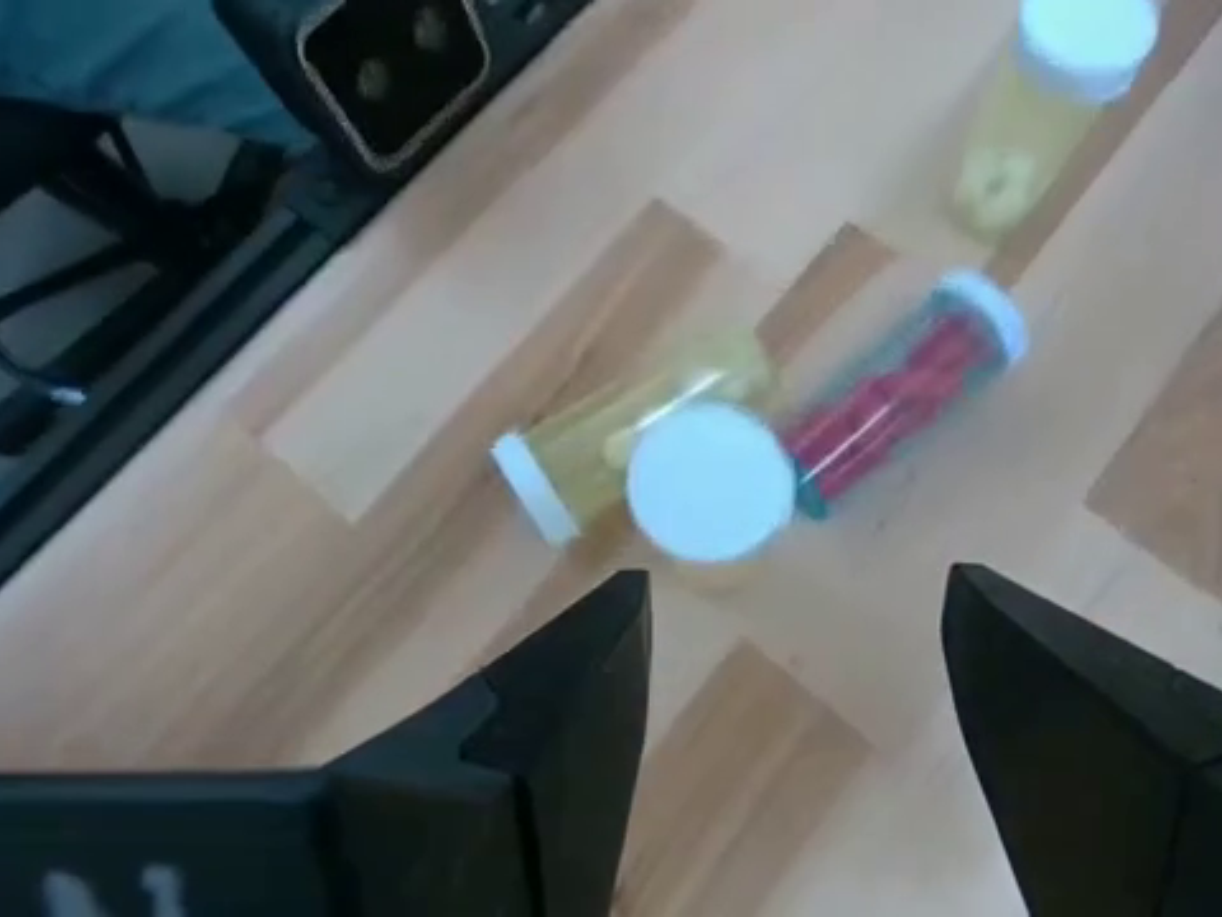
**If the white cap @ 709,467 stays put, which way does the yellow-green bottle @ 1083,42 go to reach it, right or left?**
left

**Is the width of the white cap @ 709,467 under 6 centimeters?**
yes

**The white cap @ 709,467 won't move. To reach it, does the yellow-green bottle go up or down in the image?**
down

